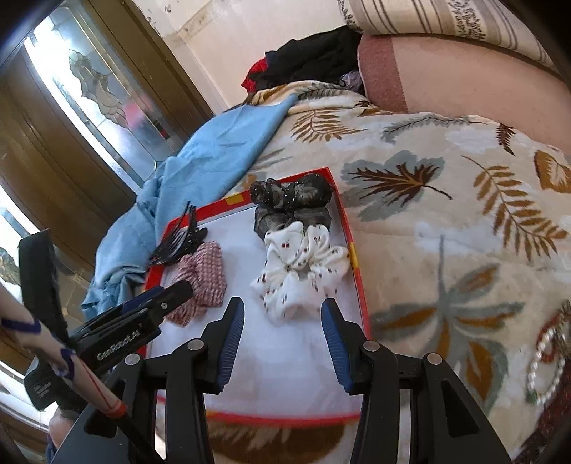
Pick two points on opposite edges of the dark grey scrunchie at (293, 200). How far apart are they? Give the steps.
Real span ≈ 8.0 cm
Edge pixels: (255, 210), (330, 200)
Span in the image = √((330 − 255)² + (210 − 200)²) = 76 px
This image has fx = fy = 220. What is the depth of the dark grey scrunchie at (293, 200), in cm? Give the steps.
Distance = focal length × real span / span in the image = 220 × 8.0 / 76 = 23.2 cm
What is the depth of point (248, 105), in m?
0.536
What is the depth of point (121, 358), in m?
0.091
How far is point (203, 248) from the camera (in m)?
0.232
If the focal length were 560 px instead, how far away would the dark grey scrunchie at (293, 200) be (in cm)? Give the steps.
Distance = focal length × real span / span in the image = 560 × 8.0 / 76 = 58.9 cm
